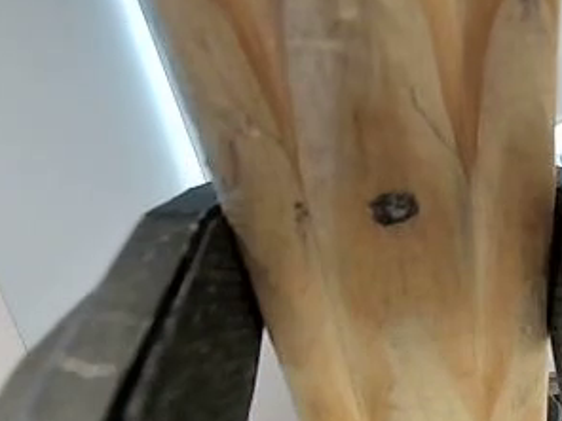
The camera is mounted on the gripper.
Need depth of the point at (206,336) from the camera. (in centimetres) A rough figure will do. Roughly 7 cm from the viewpoint.
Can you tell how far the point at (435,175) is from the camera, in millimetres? Roughly 65 mm.
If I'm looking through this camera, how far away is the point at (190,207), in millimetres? Its depth is about 79 mm.
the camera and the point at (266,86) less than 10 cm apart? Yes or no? Yes.
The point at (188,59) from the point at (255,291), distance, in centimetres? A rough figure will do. My estimate is 3 cm.
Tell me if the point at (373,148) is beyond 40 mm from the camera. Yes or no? Yes.
